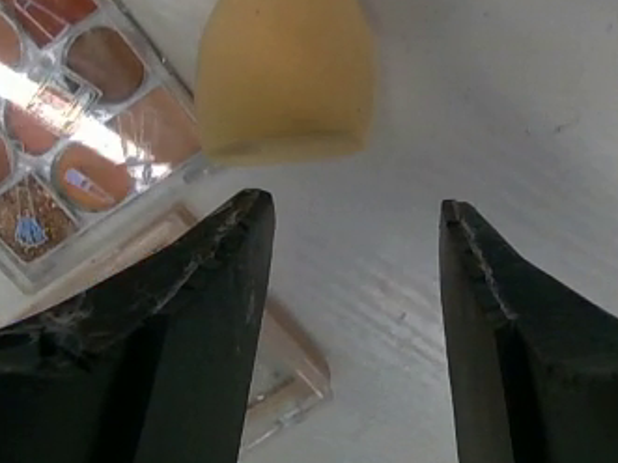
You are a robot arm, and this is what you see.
Input: I want to know the distance between the gripper fingertips and the small sponge. A rough figure will do. Write numbers in words.
Output: Three centimetres.
Input: I want to know the distance between the gripper fingertips and the multicolour palette. A rough figure will do. Write numbers in words.
Output: Nine centimetres.
